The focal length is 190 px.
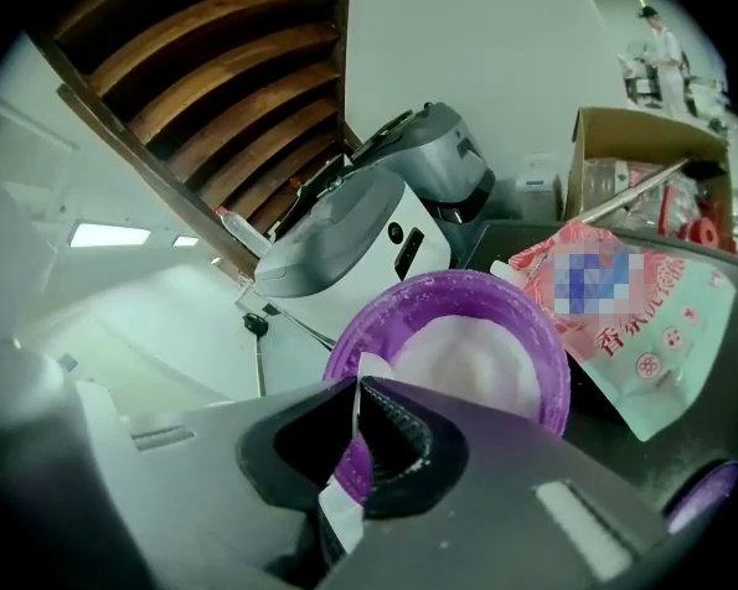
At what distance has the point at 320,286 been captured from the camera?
364 mm

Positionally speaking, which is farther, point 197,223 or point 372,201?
point 197,223

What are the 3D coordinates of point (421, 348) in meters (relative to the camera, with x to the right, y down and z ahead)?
(0.054, 0.056, 0.189)

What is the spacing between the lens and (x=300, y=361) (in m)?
2.13

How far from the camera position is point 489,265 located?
0.982 ft

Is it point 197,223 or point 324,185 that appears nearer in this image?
point 324,185

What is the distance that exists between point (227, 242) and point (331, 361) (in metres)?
1.42

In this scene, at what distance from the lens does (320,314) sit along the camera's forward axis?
16.62 inches

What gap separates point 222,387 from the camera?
5.671 feet

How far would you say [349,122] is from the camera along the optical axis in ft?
3.82

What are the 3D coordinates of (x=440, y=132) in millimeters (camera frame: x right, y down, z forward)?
(296, -650, 578)

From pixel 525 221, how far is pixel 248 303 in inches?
180.31

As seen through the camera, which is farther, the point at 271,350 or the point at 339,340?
the point at 271,350

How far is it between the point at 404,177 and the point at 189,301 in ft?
11.47

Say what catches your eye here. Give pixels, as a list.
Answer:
- thin white handle (337, 510)

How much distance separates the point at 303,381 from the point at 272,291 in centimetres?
181.9

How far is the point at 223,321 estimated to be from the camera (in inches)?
110.14

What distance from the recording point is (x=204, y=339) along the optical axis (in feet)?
6.75
